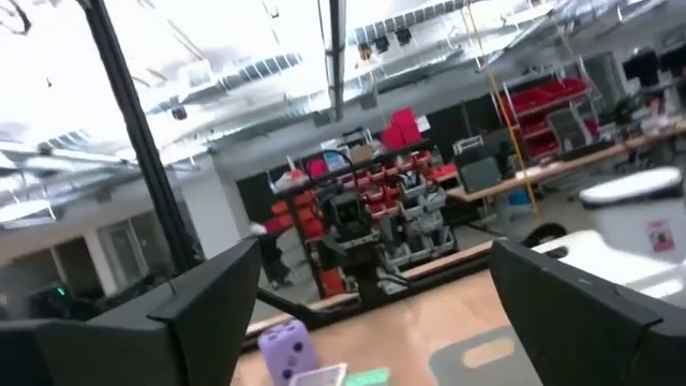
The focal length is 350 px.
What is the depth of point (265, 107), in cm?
489.0
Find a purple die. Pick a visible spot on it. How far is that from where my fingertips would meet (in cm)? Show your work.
Where the fingertips would meet: at (378, 254), depth ≈ 10.9 cm
Purple die: at (284, 342), depth ≈ 56.7 cm
Forward = object depth - fingertip depth = 56.7 - 10.9 = 45.8 cm
Right of the fingertips ≈ -11.0 cm
Down from the fingertips ≈ 22.3 cm
Straight-line distance = √(forward² + right² + down²) = √(45.8² + (-11.0)² + 22.3²) = 52.1 cm
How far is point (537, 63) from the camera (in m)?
4.91
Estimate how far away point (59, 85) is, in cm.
343.4
